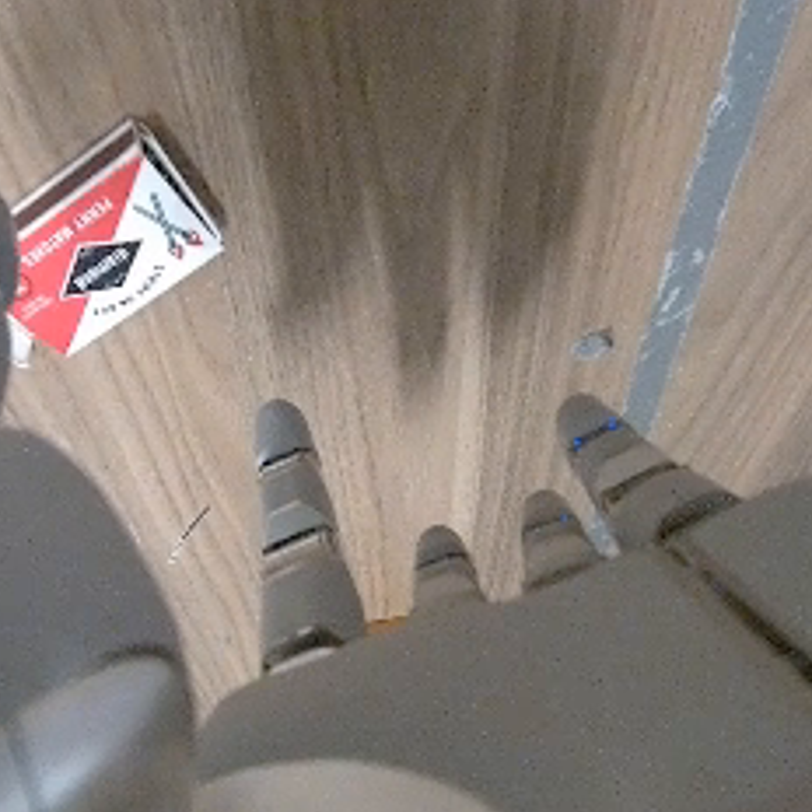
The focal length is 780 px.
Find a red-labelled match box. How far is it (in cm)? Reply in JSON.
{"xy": [113, 239], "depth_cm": 19.0}
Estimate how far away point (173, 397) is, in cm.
25.2
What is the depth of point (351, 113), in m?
0.197
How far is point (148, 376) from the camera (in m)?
0.244
